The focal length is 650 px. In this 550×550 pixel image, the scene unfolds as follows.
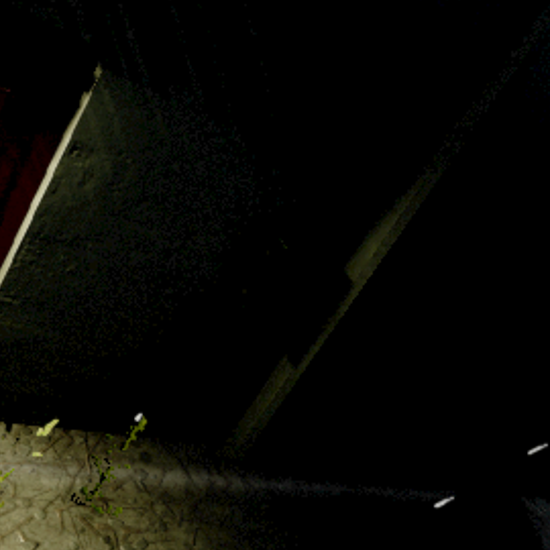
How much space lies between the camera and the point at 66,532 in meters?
3.80

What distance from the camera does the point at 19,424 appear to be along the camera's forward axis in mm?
4301

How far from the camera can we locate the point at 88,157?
345cm

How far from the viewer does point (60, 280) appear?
3804 mm

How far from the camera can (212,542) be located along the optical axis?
428cm

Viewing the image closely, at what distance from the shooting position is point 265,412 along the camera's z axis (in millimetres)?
4841

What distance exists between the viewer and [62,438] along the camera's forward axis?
14.4 ft

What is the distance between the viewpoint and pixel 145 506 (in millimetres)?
4253

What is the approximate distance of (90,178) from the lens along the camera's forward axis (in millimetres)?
3517
